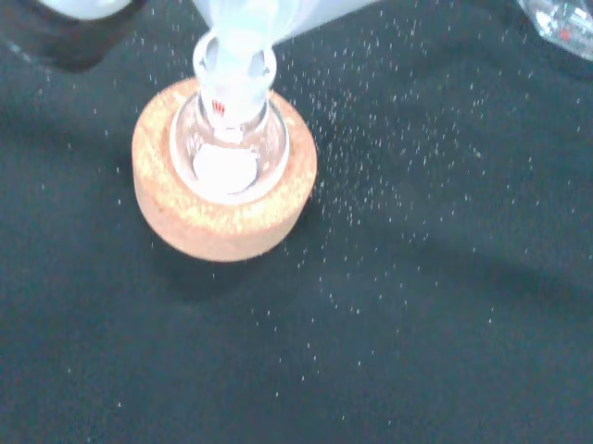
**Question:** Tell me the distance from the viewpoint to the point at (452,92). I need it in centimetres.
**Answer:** 32.6 cm.

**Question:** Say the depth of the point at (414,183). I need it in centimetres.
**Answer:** 29.3 cm.

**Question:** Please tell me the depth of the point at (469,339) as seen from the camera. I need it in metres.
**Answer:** 0.263 m.

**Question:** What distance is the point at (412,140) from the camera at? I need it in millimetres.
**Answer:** 305 mm.

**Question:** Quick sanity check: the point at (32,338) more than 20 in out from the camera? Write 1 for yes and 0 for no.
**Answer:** 0

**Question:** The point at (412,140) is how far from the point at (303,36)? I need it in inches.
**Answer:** 3.3 in.

